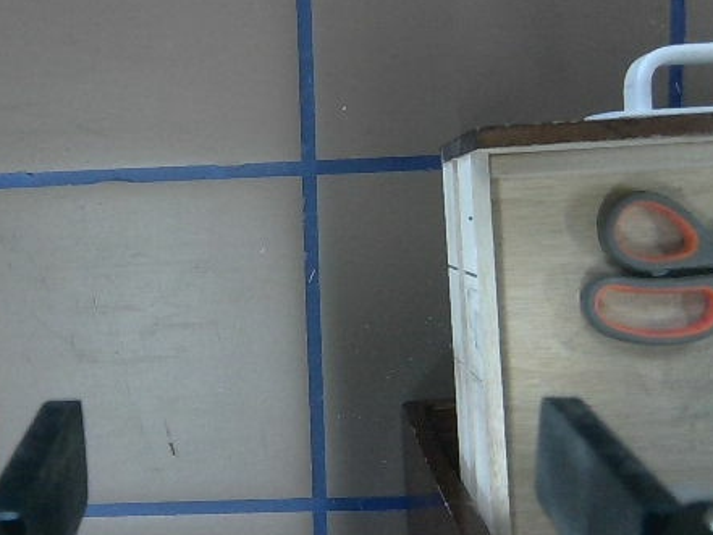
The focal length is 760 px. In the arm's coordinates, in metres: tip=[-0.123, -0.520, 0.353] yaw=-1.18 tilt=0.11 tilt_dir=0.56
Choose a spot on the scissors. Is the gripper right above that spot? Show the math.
Scissors: pixel (699, 273)
Going straight down, the gripper lands at: (296, 227)
Gap right in the image ≈ 0.202 m
Gap up in the image ≈ -0.012 m
Image right, in the arm's axes = (cos(yaw), sin(yaw)) = (cos(-1.18), sin(-1.18)) = (0.381, -0.925)
Image up, in the arm's axes = (-sin(yaw), cos(yaw)) = (0.925, 0.381)
Move = gap right × image right + gap up × image up = 0.202 × (0.381, -0.925) + (-0.012) × (0.925, 0.381) = (0.066, -0.191) m
New position = tip + move = (-0.123, -0.520) + (0.066, -0.191) = (-0.057, -0.711) m
Distance to move = √(0.066² + (-0.191)²) = 0.202 m
Lined up (within 0.02 m)? 0.202 ≥ 0.02, so no
